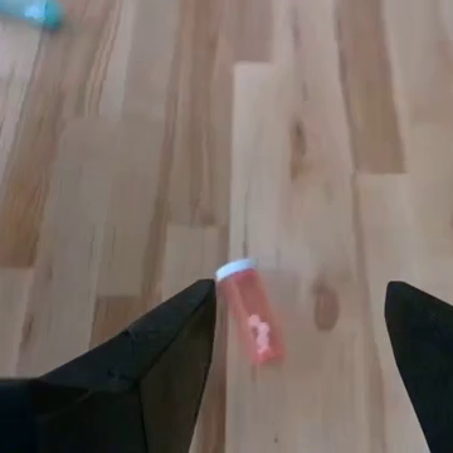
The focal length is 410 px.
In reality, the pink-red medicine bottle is 0.025 m wide.
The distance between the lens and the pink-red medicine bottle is 0.266 m.
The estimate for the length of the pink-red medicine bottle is 0.066 m.
